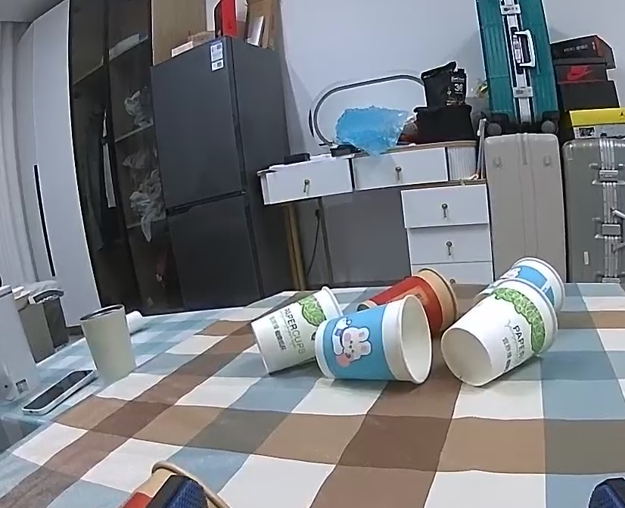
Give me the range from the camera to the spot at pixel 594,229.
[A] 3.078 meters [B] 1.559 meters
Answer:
B
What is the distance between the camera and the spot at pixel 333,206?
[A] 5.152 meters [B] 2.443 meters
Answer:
B
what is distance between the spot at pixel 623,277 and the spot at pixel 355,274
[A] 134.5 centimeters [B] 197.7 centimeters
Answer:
A
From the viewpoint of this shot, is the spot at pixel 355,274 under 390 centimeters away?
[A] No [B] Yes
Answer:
B
